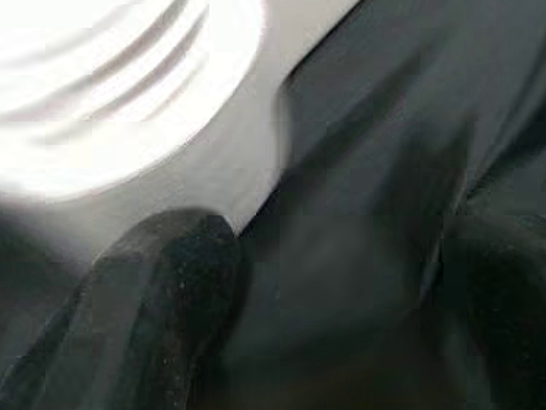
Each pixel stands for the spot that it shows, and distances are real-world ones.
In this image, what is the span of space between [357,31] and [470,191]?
0.04 metres

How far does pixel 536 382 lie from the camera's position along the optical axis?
0.230 feet

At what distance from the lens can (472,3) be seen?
0.443 feet

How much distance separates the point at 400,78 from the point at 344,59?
0.01 m

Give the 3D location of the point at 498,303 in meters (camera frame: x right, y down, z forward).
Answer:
(0.030, 0.013, 0.080)

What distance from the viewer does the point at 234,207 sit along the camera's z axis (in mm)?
108

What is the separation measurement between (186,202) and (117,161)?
0.02 meters

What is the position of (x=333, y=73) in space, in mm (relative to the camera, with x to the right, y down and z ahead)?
(13, -28, 128)

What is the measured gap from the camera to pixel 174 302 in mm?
72

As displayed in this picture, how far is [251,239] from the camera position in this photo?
0.365ft

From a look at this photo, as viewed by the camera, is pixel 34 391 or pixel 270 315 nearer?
pixel 34 391

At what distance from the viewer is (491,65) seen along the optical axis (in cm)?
13.0

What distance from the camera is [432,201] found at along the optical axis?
11.6 centimetres

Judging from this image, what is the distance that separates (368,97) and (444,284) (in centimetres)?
4.7

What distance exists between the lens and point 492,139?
4.85 inches

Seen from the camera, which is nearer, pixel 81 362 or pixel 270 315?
pixel 81 362

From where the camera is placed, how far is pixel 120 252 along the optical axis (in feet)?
0.25

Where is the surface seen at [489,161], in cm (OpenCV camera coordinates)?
(4.4, -0.9, 12.1)

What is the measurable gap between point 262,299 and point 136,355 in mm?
48

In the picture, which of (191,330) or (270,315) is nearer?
(191,330)
